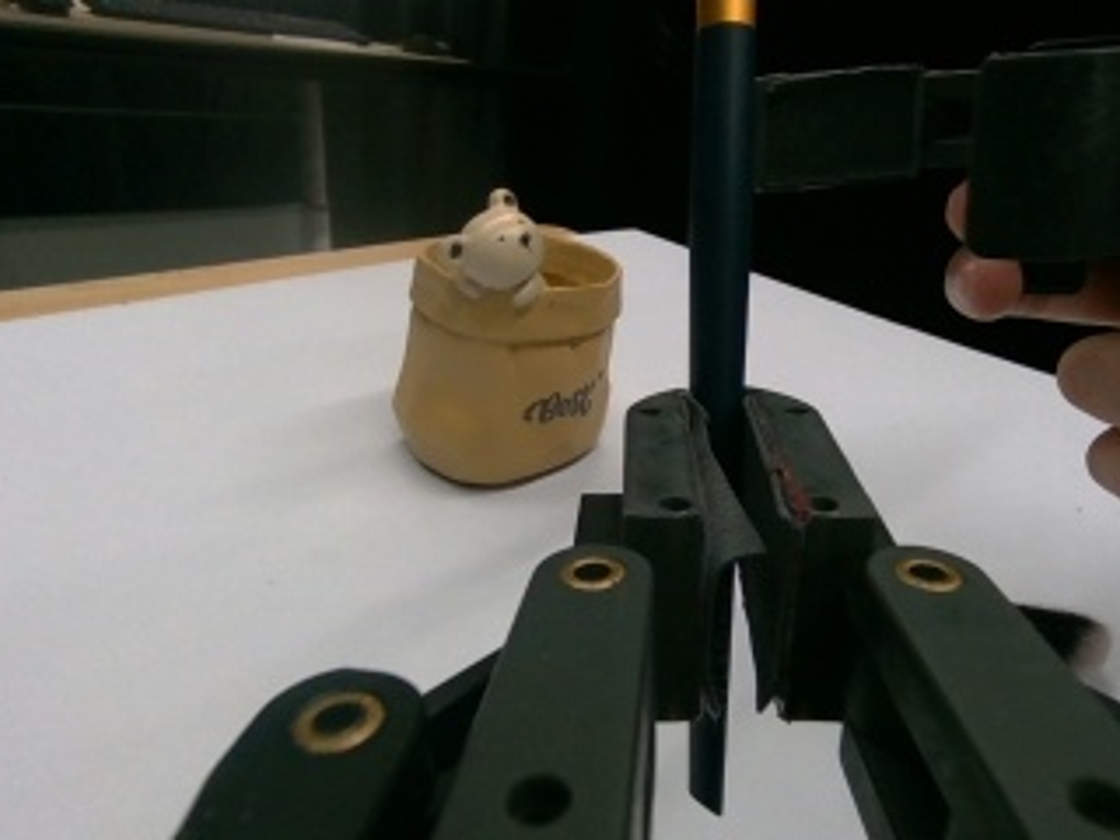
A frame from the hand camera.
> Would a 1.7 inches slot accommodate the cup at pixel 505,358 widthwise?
Nope
